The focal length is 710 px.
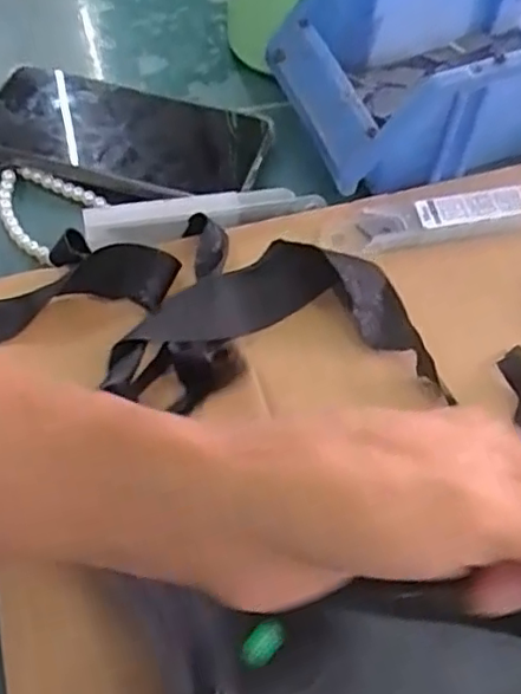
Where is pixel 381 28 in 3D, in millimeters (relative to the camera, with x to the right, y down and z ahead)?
(70, -187, 455)

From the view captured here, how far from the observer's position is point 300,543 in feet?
0.574

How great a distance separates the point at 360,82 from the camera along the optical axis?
0.464 meters

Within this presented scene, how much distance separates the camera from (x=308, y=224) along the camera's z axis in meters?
0.381

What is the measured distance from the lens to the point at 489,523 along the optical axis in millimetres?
167

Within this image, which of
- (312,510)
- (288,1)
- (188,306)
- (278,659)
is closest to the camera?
(312,510)

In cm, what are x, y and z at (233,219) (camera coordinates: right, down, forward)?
(-1.6, -6.5, 37.8)

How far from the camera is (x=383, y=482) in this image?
16.6 cm

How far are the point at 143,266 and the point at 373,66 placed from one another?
225 mm

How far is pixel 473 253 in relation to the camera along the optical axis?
374mm

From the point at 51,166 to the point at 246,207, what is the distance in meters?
0.117

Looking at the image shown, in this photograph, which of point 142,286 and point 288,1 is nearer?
point 142,286

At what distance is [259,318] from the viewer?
0.343 metres

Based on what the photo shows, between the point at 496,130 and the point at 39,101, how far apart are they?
0.844 feet

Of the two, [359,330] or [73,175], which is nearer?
[359,330]

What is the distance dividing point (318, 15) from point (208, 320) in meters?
0.210

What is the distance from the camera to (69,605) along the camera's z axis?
264 mm

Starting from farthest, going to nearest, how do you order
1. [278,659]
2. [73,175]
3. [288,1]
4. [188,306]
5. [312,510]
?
1. [288,1]
2. [73,175]
3. [188,306]
4. [278,659]
5. [312,510]

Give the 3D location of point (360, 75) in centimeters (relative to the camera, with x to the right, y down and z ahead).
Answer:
(6.0, -16.5, 46.5)

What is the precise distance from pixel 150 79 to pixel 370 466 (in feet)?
1.228

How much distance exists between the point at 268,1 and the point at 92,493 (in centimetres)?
36.9

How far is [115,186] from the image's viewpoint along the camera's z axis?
0.394 meters

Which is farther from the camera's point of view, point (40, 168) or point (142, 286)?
point (40, 168)
